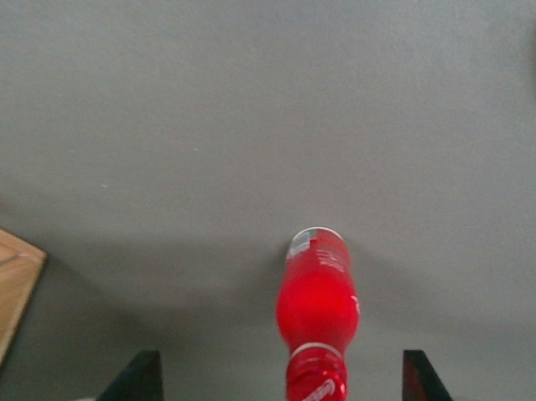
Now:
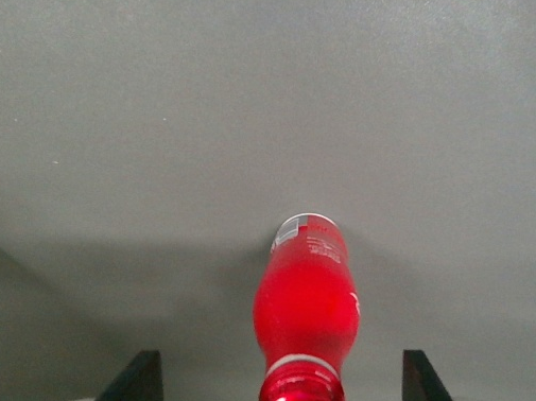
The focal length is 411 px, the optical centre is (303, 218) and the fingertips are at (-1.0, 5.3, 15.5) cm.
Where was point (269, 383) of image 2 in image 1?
[293, 362]
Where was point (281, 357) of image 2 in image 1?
[300, 345]
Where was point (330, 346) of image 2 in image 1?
[337, 336]
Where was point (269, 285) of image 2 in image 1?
[288, 290]
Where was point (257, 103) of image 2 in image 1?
[272, 135]
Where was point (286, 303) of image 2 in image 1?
[302, 306]
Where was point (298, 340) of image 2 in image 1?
[313, 332]
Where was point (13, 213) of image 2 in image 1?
[69, 229]
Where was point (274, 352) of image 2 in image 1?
[295, 341]
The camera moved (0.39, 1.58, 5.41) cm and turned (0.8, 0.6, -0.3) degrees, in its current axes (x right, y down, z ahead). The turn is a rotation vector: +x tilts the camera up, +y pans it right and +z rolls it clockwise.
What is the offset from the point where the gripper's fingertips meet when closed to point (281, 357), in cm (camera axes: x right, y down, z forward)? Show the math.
Same point in image 1: (300, 345)
Lens distortion: small
With the camera's turn undone = (300, 345) rotated by (-0.8, -0.6, 0.3) degrees = (295, 351)
Parallax in x = 295 - 281 = 14 px
Pixels from centre = 295 - 303 = -8 px
Depth = (focal length * move right - pixels from centre * move ahead) / parallax = (411 * 0.39 - (-8) * 5.41) / 14 = (160.29 - (-43.28)) / 14 = 203.57 / 14 = 14.5 cm
Right of the camera = (x - centre x) * depth / focal length = (281 - 303) * 14.5 / 411 = -0.8 cm
Down from the camera = (y - centre y) * depth / focal length = (357 - 218) * 14.5 / 411 = 4.9 cm
From the fingertips = (right, down, depth) - fingertips = (-0.8, 4.9, 14.5) - (-1.0, 5.3, 15.5) = (0.2, -0.4, -1.0) cm
Between the fingers? yes
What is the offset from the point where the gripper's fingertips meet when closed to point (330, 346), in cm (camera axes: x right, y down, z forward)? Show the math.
Same point in image 1: (337, 336)
Lens distortion: small
With the camera's turn undone = (337, 336) rotated by (-0.8, -0.6, 0.3) degrees = (332, 342)
Parallax in y = 342 - 346 = -4 px, too small to triangulate
Depth by eye ≈ 15.9 cm
Right of the camera = (x - centre x) * depth / focal length = (330 - 303) * 15.9 / 411 = 1.0 cm
Down from the camera = (y - centre y) * depth / focal length = (346 - 218) * 15.9 / 411 = 5.0 cm
From the fingertips = (right, down, depth) - fingertips = (1.0, 5.0, 15.9) - (-1.0, 5.3, 15.5) = (2.0, -0.3, 0.4) cm
Between the fingers? maybe
